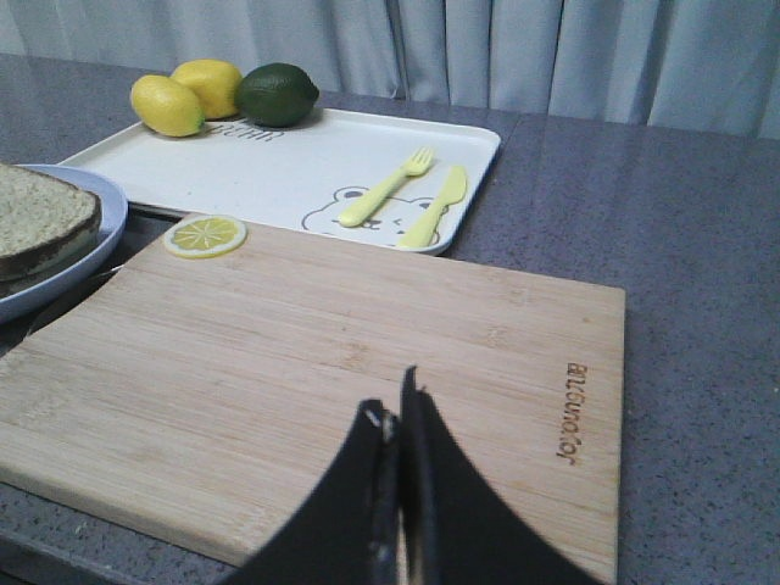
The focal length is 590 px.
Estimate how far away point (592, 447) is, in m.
0.28
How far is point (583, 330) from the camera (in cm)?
35.1
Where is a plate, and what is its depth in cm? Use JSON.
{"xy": [285, 177], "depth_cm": 56.0}
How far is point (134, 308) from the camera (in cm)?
37.2
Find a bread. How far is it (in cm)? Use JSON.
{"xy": [50, 218], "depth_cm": 40.0}
